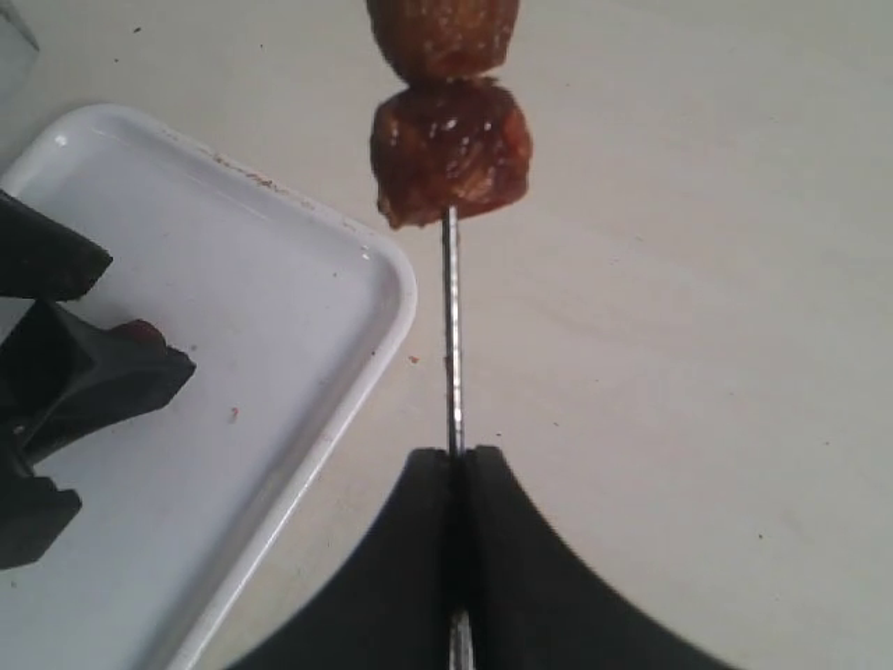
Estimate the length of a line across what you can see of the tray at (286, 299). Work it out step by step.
Actual span ≈ 19.5 cm
Opposite edges: (207, 148), (207, 641)
Span in the image = 641 − 148 = 493 px
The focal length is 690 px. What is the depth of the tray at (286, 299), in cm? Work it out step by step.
Depth = focal length × actual span ÷ span in the image = 690 × 19.5 ÷ 493 = 27.3 cm
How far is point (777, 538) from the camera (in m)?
0.223
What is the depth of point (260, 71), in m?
0.324
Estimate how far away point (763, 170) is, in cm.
27.7
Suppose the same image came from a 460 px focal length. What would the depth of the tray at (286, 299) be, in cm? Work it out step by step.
Depth = focal length × actual span ÷ span in the image = 460 × 19.5 ÷ 493 = 18.2 cm
